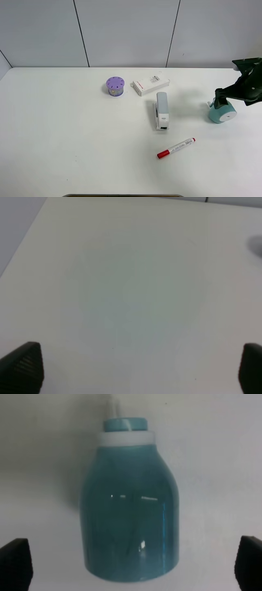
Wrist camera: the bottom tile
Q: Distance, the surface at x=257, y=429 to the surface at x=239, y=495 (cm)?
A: That's roughly 5.6 cm.
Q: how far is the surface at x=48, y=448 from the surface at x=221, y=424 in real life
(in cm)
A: Close to 14.4 cm.
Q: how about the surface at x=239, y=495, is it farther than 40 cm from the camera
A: No
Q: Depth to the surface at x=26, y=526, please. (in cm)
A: About 21.1 cm.
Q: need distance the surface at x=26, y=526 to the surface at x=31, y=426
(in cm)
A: Approximately 8.2 cm.
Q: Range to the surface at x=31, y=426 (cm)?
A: Roughly 19.9 cm.
